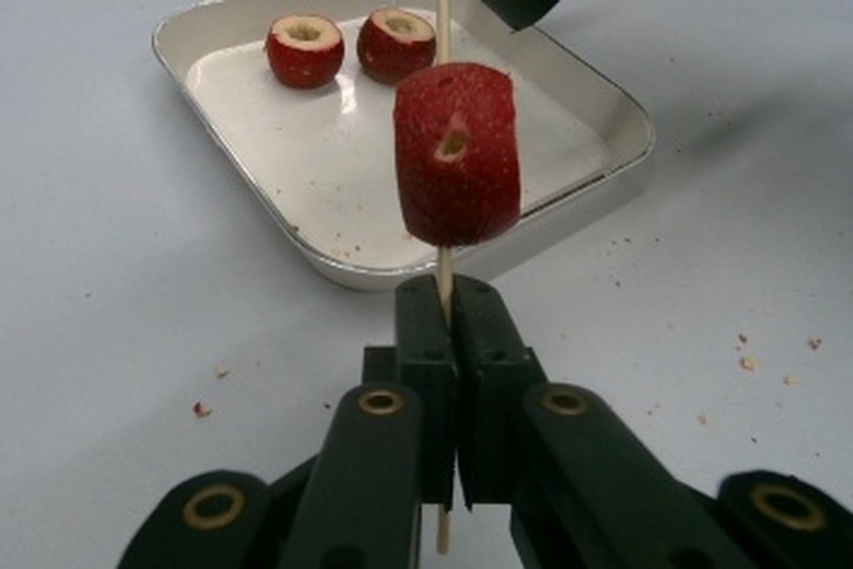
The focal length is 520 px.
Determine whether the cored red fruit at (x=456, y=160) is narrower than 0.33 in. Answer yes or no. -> No
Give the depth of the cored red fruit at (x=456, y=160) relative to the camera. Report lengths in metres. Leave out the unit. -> 0.079
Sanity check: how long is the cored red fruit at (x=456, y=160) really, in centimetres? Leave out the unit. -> 2.8
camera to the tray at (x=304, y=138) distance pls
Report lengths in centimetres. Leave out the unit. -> 19.0
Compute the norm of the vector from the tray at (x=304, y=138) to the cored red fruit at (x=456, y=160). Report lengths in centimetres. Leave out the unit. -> 12.4
